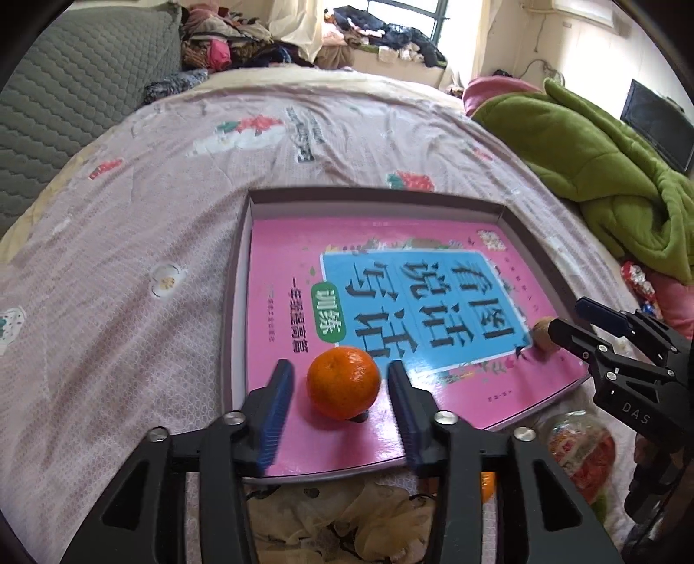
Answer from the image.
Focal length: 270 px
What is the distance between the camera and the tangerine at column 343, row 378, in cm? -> Approximately 12.5 cm.
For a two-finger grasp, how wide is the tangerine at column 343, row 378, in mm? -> roughly 38 mm
